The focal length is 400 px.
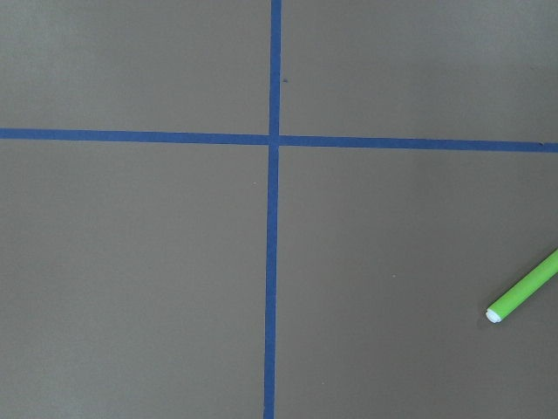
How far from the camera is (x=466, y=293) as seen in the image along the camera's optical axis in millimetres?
398

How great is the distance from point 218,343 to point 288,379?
75 millimetres

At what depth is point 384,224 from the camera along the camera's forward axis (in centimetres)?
39.7

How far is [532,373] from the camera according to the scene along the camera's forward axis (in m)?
0.399

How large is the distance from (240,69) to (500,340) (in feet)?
1.213

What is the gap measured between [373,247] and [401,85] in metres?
0.163

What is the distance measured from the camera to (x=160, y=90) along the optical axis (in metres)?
0.393

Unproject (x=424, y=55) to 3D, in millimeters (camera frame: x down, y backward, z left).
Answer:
(-156, -404, -145)

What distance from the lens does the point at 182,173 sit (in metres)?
0.391

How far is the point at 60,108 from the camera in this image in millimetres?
388

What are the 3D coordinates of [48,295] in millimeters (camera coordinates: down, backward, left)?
(80, -382, 218)

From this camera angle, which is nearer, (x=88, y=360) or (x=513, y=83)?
(x=88, y=360)

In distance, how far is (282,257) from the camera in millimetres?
392

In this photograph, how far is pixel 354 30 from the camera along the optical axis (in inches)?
15.83

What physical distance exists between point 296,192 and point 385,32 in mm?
183

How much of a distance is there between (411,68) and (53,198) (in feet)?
1.218

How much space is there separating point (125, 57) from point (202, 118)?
0.311ft

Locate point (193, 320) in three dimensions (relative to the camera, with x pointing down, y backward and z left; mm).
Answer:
(105, -387, 81)

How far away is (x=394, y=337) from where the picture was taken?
0.394 m
